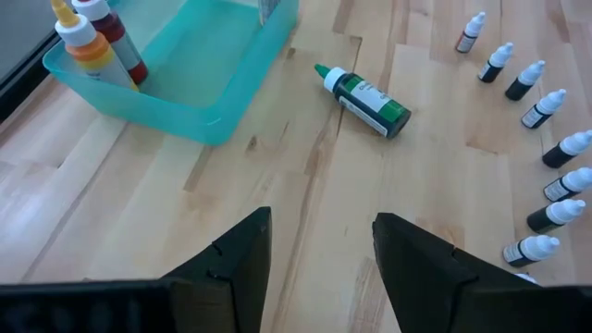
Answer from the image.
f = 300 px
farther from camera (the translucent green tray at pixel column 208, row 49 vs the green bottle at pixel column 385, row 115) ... The translucent green tray
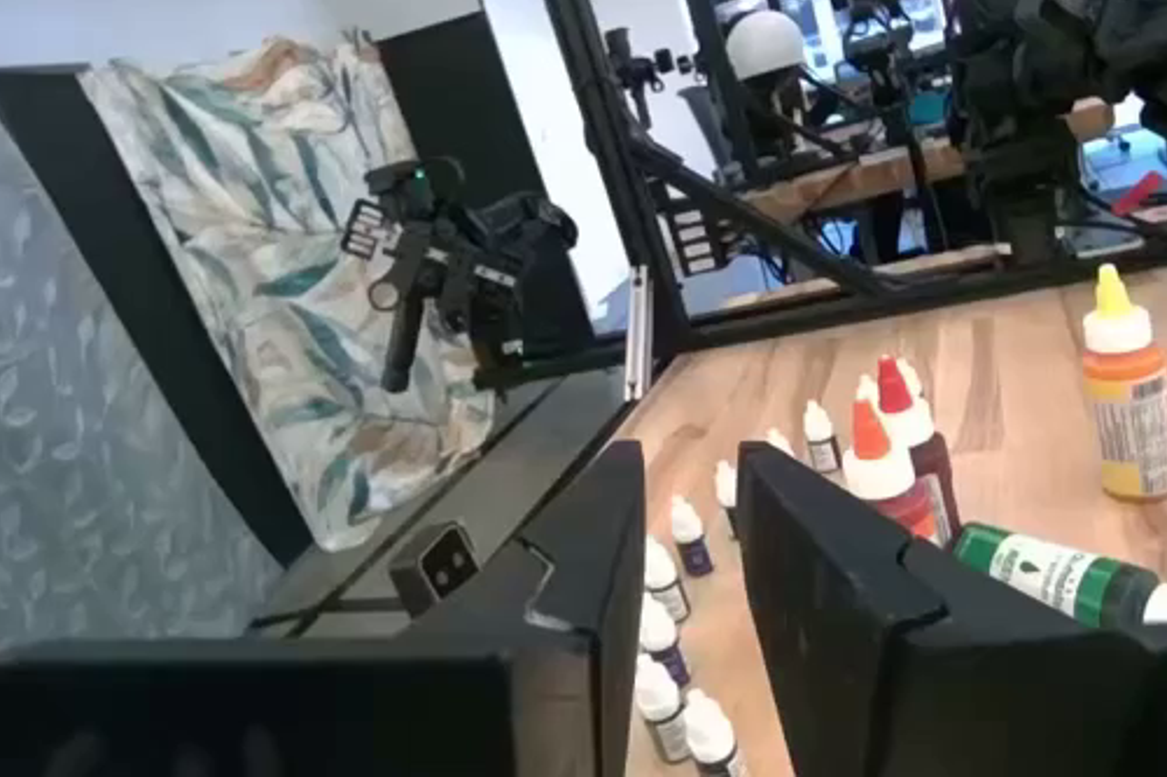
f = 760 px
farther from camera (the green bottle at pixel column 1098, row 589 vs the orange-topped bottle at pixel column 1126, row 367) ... The orange-topped bottle
